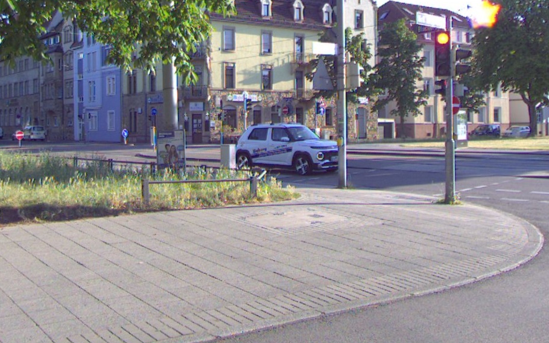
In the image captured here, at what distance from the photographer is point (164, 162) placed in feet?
45.2

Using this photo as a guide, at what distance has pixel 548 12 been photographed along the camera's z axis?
59.4 m

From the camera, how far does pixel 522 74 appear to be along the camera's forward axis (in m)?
60.1

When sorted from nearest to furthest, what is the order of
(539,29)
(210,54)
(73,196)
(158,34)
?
(73,196) < (158,34) < (210,54) < (539,29)

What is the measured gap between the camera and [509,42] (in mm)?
62057

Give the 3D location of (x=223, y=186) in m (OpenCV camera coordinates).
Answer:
(-0.90, 0.25, 10.24)

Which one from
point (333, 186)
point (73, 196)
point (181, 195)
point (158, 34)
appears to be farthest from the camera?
point (333, 186)

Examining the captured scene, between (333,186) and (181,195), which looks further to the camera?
(333,186)

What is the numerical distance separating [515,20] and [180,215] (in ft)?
207

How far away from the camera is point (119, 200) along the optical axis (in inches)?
345

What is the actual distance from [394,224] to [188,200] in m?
3.14

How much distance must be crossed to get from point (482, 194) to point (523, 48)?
53.2 meters

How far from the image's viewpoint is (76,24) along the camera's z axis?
39.7ft

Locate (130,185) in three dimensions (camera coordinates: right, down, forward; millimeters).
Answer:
(-2685, 255, 10832)

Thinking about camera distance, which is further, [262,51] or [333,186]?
[262,51]

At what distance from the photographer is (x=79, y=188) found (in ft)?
31.4

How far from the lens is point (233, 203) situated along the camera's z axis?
9.19 meters

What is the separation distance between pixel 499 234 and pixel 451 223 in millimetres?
597

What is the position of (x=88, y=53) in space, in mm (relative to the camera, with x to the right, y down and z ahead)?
(-22308, -13597, 68481)

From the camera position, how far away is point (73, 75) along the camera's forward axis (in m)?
72.8

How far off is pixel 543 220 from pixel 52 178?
8949 mm

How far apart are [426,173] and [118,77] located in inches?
2052

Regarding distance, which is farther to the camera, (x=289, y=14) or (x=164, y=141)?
(x=289, y=14)
